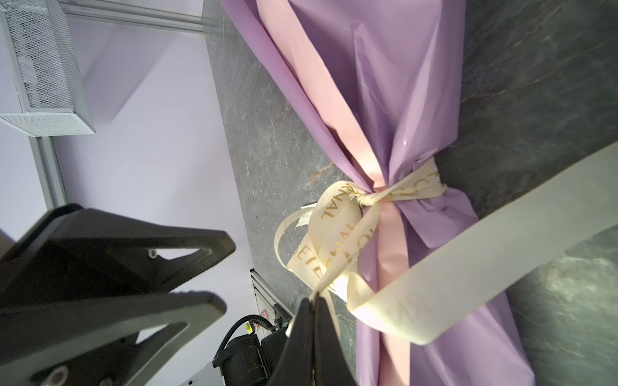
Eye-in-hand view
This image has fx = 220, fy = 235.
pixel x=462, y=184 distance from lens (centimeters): 13.1
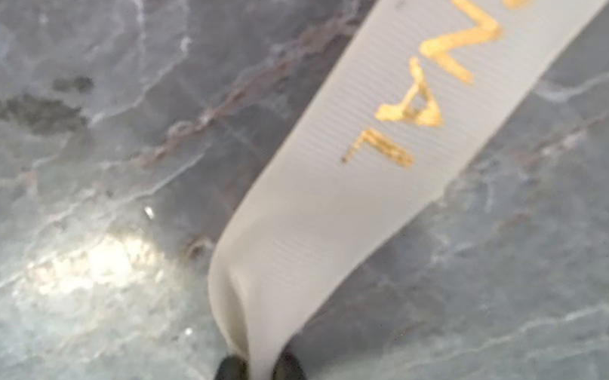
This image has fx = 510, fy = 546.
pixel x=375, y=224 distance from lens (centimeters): 8.7
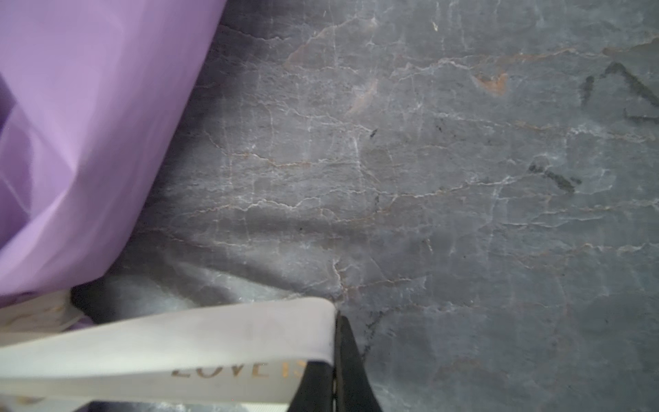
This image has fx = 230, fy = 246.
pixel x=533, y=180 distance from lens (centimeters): 12.9
